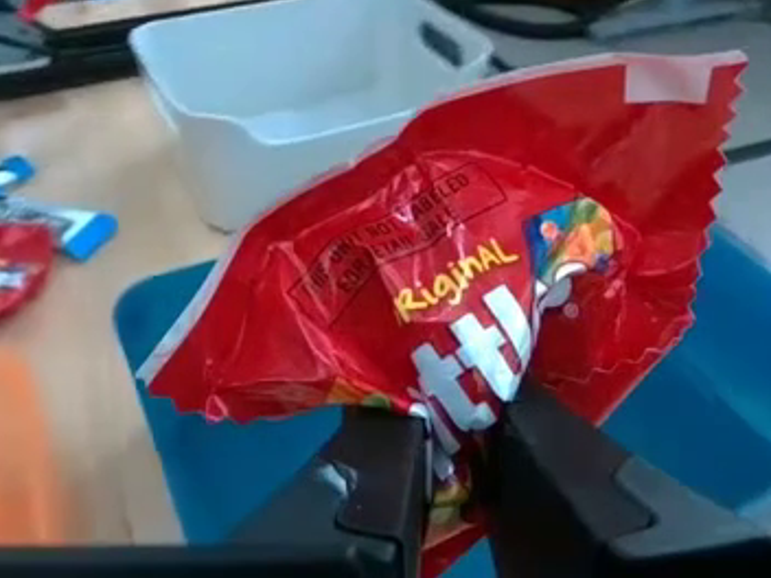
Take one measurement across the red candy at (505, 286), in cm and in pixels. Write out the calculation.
Actual size ≈ 5.2 cm
Opposite edges: (375, 151), (617, 402)
Size in pixels = √((617 − 375)² + (402 − 151)²) = 349 px
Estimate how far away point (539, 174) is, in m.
0.104
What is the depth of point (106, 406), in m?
0.321
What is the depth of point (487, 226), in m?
0.097
